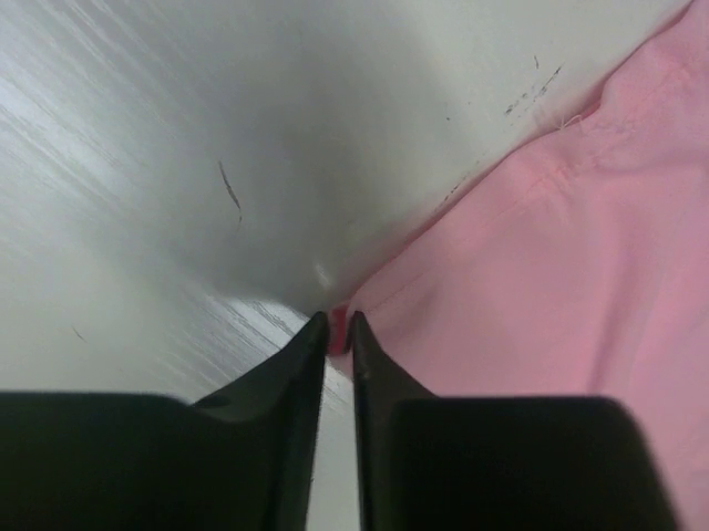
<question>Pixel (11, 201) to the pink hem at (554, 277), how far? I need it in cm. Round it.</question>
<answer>17</answer>
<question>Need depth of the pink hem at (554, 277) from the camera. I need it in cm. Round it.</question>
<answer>17</answer>
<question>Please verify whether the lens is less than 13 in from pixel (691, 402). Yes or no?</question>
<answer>yes</answer>
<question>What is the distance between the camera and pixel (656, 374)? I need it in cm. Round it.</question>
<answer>22</answer>
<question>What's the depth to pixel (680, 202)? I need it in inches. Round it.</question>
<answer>6</answer>
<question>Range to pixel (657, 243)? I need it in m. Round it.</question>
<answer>0.17</answer>
